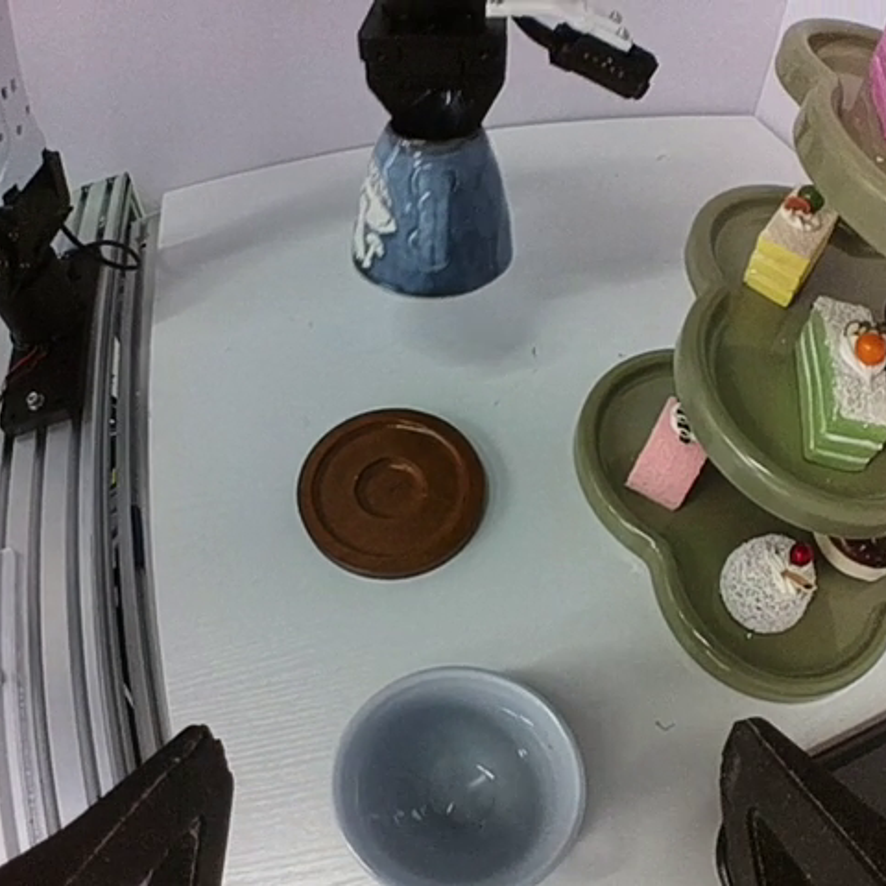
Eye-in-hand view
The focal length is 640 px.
Is the target, the tray near (x=838, y=641), left or right of where the fingers are?
right
If the end effector travels 20 inches straight along where it's pointed, does it stop short of the tray near (x=838, y=641)?
no
